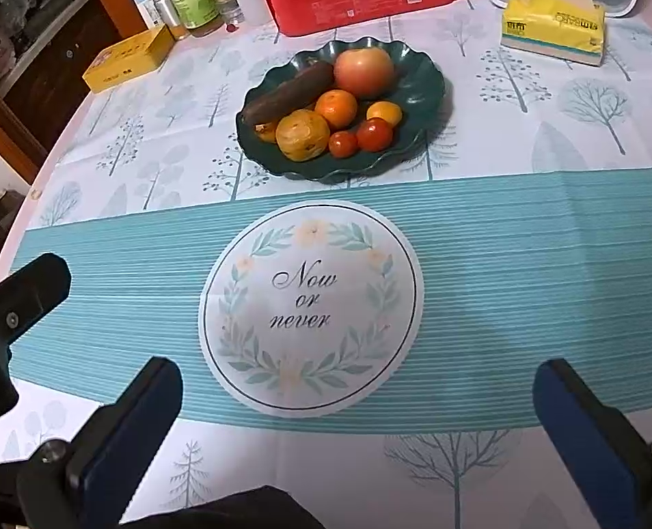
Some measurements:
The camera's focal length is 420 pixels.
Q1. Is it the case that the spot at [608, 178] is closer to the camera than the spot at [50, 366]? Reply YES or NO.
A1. YES

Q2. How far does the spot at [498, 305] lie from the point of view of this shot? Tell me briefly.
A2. Somewhere near 30.7 cm.

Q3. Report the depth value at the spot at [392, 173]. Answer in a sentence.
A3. Its depth is about 39.8 cm.

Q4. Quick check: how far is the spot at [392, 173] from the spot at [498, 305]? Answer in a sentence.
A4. They're about 16.8 cm apart.

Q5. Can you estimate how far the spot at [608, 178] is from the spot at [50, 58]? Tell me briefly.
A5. Roughly 182.6 cm.

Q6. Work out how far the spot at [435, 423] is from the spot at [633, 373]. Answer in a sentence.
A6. It comes to 15.9 cm.

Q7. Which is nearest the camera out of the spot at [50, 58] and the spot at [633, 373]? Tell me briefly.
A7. the spot at [633, 373]

